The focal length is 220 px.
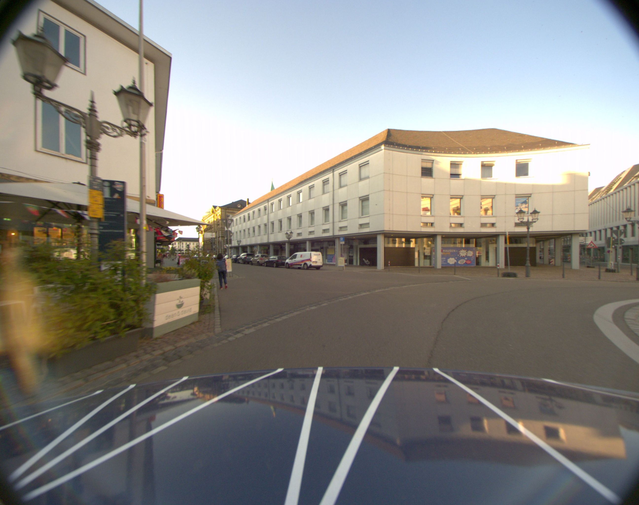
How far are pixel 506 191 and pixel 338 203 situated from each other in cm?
1679

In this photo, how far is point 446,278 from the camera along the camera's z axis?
573 inches

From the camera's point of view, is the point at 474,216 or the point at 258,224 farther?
the point at 258,224

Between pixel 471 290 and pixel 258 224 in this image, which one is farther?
pixel 258 224

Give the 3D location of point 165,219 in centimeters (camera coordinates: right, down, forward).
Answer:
(-435, -100, 628)

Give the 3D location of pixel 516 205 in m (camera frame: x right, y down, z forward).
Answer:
(19.38, -4.88, 22.27)

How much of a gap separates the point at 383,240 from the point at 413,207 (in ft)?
15.8

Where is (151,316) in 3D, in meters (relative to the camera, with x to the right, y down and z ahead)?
(-2.98, 1.08, 3.95)

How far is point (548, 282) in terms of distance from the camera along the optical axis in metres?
12.9

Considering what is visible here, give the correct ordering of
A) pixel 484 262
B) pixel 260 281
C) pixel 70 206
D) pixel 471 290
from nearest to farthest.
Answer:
pixel 70 206 < pixel 471 290 < pixel 260 281 < pixel 484 262

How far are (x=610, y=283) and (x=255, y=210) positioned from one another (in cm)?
4759

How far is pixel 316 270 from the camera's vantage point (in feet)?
71.3

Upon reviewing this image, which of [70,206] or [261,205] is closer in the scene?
[70,206]

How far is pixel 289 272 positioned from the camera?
64.4ft

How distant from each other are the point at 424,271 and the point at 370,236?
644cm

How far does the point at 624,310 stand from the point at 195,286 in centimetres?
1131

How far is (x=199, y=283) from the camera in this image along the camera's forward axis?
5.53 meters

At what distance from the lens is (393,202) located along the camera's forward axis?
69.3ft

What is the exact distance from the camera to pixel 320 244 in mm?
41246

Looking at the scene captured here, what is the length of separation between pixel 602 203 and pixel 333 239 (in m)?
58.8

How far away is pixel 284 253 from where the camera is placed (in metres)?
44.3

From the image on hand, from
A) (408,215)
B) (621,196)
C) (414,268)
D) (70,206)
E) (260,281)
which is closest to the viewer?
(70,206)

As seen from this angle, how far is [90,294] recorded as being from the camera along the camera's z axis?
2.96 meters
